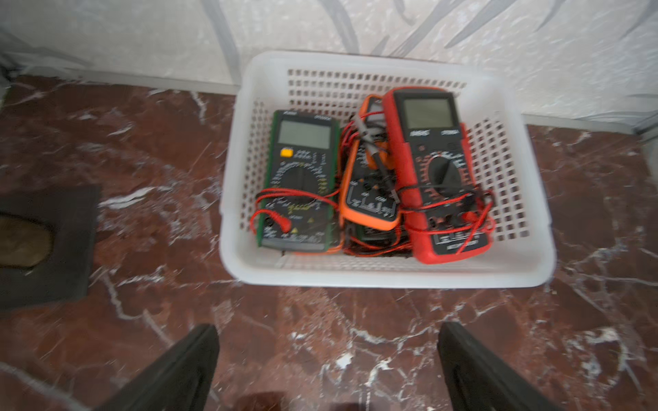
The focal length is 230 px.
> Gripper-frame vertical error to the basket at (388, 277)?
down 2.9 in
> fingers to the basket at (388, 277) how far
~5.6 in
